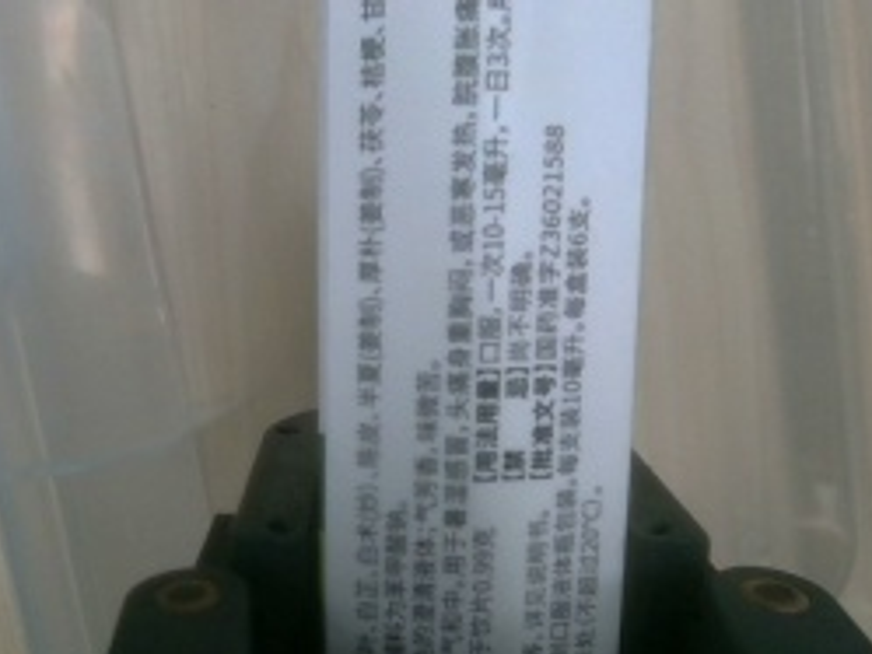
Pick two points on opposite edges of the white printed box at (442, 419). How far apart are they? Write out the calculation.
Real size ≈ 2.9 cm
Opposite edges: (320, 419), (632, 419)
Size in pixels = 632 − 320 = 312 px
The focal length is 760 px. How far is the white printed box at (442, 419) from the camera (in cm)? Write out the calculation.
Distance = focal length × real size / size in pixels = 760 × 2.9 / 312 = 7.1 cm
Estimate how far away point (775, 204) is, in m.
0.207
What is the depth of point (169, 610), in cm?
6.9
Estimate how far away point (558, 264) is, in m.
0.068
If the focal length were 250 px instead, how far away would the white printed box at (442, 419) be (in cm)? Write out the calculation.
Distance = focal length × real size / size in pixels = 250 × 2.9 / 312 = 2.3 cm
